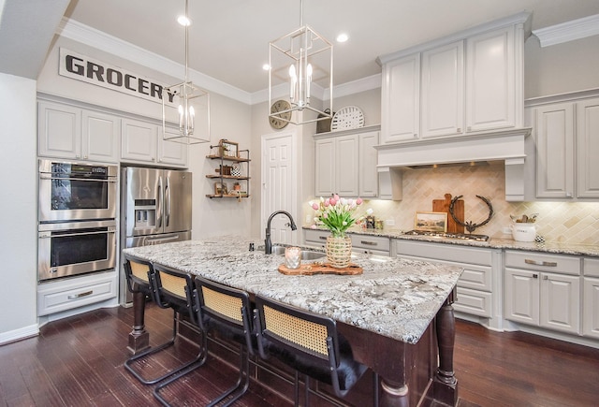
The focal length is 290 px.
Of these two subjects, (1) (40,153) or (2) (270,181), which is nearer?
(1) (40,153)

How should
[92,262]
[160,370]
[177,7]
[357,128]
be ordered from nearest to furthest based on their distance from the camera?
[160,370], [177,7], [92,262], [357,128]

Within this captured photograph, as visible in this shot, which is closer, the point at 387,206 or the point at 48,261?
the point at 48,261

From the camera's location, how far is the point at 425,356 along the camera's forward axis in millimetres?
1697

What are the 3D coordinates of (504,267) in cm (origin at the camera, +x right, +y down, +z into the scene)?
(202, 63, 283)

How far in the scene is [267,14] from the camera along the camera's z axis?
2818mm

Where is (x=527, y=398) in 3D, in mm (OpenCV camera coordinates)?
(1512, 1291, 1905)

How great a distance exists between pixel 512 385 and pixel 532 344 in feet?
2.68

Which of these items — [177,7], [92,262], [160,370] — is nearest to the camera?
[160,370]

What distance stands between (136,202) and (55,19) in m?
1.98

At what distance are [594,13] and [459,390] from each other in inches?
143

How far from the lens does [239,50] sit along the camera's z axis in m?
3.54

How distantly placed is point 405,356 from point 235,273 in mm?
1033

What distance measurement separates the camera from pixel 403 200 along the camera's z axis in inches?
158

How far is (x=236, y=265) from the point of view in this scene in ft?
6.29

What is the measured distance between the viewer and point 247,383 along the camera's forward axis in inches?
76.9

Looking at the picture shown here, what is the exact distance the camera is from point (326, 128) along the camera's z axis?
455 centimetres

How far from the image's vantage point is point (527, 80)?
3172mm

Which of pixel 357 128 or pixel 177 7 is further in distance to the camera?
pixel 357 128

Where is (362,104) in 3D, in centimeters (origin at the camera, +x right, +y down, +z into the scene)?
(96, -150, 436)

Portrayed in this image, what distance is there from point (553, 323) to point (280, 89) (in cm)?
437

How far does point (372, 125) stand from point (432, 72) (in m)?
0.94

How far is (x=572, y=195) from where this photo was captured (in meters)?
2.74
